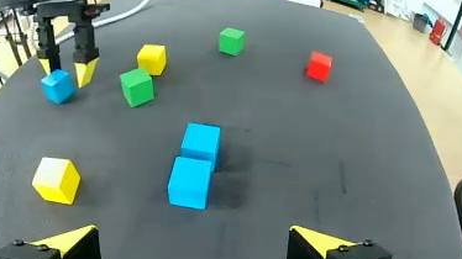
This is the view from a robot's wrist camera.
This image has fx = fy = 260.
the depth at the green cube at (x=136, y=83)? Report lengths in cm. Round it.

The green cube at (x=136, y=83) is at a depth of 28 cm.

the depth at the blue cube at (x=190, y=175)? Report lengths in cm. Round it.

The blue cube at (x=190, y=175) is at a depth of 20 cm.

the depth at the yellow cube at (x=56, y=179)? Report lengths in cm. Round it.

The yellow cube at (x=56, y=179) is at a depth of 19 cm.

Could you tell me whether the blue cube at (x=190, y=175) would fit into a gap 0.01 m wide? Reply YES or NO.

NO

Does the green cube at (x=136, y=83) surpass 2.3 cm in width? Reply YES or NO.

YES

